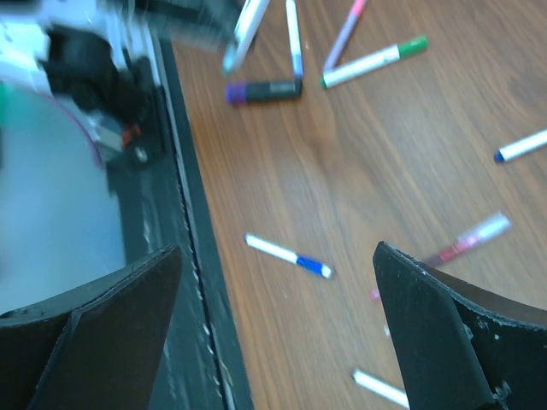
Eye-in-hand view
Q: Before grasping the green cap near 414,46, does the gripper need to go left? (yes/no)
A: No.
Q: Euclidean distance, fingertips → the pen near 318,268?
A: 20.8 centimetres.
Q: if the hand moves 10 centimetres straight ahead, does it still fall short of the green cap near 414,46
(yes/no)
A: Yes.
